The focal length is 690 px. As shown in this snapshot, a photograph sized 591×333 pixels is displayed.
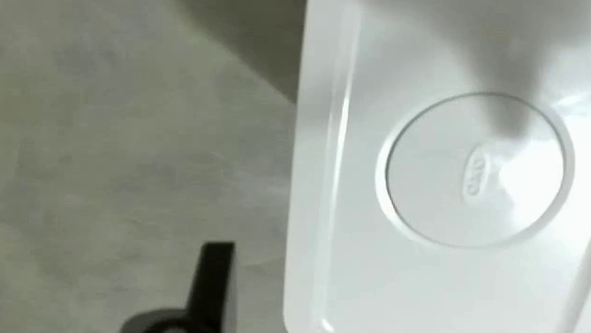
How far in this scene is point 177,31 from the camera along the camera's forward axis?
366mm

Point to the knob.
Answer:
[476, 172]

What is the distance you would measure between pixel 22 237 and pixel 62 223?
3.2 cm

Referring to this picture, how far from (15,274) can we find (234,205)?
0.162m

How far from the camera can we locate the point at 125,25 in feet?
1.205

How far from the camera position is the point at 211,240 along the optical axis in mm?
436

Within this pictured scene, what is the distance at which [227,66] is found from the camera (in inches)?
14.65

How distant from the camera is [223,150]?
0.397 metres

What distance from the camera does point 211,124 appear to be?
390 mm

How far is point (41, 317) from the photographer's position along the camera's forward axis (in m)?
0.472

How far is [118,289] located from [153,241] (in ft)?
0.159

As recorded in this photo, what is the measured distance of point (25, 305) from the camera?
0.468m

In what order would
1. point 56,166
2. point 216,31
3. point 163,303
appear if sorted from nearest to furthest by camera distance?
point 216,31, point 56,166, point 163,303

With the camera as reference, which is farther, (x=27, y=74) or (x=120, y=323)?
(x=120, y=323)

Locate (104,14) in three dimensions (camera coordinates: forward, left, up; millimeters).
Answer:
(366, 100, 79)

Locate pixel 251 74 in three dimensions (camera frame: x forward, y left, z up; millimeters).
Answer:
(373, 24, 49)

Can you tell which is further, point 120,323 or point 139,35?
point 120,323

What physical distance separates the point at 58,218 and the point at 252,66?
0.534 ft
